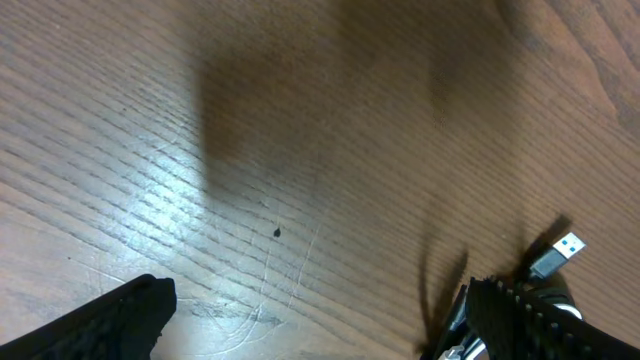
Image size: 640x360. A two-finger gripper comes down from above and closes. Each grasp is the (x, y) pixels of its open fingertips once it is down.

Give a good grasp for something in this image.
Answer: [[522, 241], [568, 271]]

